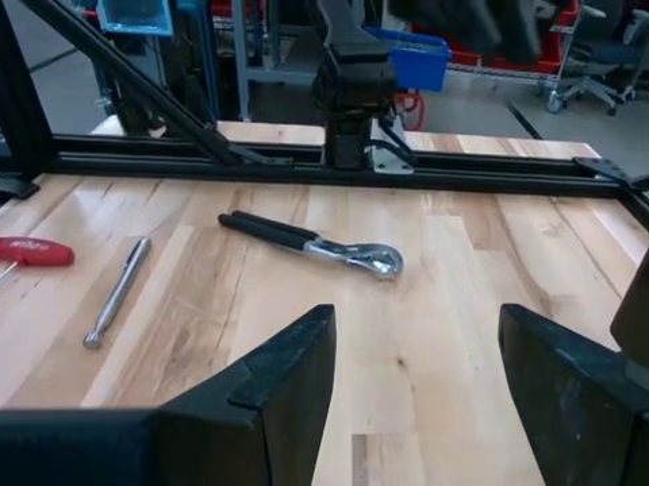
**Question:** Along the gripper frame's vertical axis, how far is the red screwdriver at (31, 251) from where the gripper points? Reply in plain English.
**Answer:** Go 85 millimetres down.

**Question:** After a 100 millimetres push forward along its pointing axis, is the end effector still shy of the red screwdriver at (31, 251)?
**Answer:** yes

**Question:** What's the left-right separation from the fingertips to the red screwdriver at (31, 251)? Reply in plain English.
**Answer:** Maybe 317 millimetres left.

